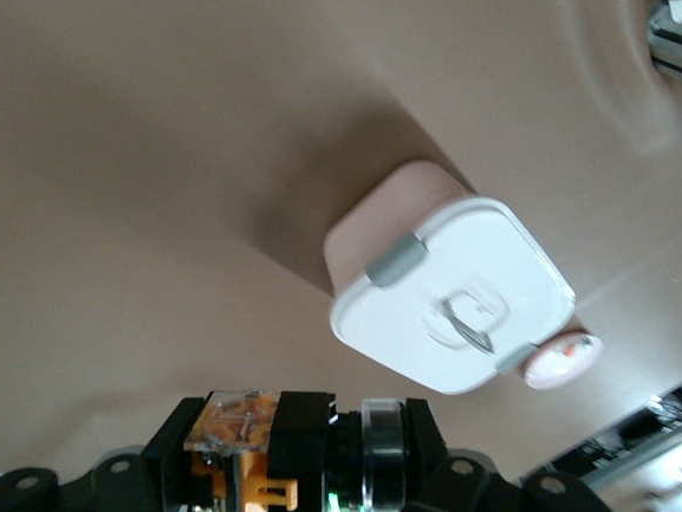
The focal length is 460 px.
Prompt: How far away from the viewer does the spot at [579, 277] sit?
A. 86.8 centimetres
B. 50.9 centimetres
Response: A. 86.8 centimetres

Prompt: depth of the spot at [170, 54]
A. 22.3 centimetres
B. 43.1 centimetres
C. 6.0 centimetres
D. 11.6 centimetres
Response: B. 43.1 centimetres

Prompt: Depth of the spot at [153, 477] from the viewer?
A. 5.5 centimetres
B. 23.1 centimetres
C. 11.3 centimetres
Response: C. 11.3 centimetres

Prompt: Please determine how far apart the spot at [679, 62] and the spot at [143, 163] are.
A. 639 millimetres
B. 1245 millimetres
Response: A. 639 millimetres

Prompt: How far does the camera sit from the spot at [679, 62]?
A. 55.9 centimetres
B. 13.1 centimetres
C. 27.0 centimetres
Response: A. 55.9 centimetres

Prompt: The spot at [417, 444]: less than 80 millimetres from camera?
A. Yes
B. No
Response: B. No

